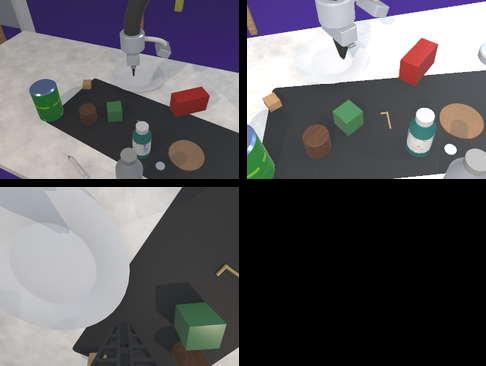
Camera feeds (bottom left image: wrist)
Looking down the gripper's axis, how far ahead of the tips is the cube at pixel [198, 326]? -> about 3.4 centimeters
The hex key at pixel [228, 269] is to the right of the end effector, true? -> yep
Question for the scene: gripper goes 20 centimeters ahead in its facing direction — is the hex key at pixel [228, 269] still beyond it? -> nope
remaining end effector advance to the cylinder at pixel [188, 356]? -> about 4.5 centimeters
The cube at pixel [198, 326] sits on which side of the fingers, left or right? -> right
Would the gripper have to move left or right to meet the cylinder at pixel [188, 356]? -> right
